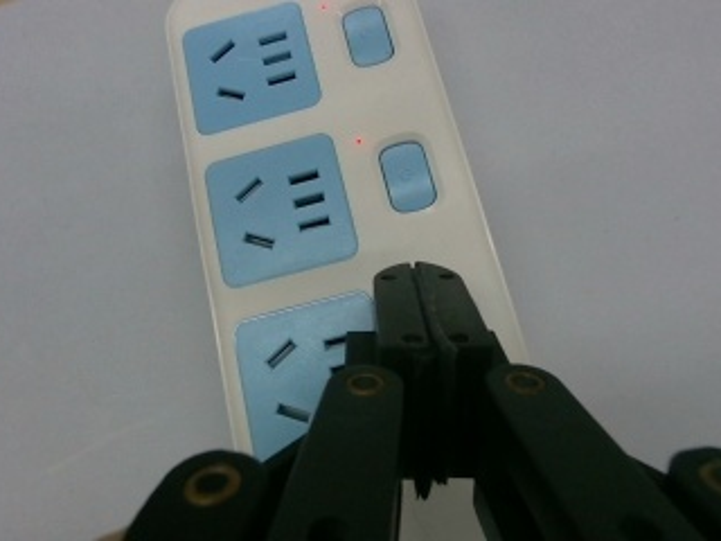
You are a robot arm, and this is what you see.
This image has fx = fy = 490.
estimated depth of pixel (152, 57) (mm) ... 173
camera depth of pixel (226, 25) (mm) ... 137
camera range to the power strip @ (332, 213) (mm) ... 121
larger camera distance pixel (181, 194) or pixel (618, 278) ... pixel (181, 194)
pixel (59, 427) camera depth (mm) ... 148
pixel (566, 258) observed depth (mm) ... 140
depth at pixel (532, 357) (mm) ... 135
